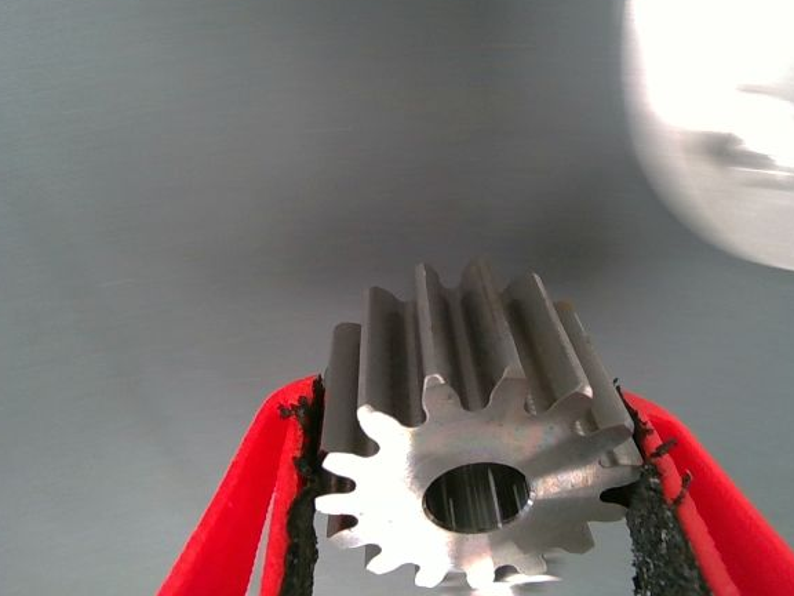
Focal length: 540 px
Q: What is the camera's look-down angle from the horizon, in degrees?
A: 55°.
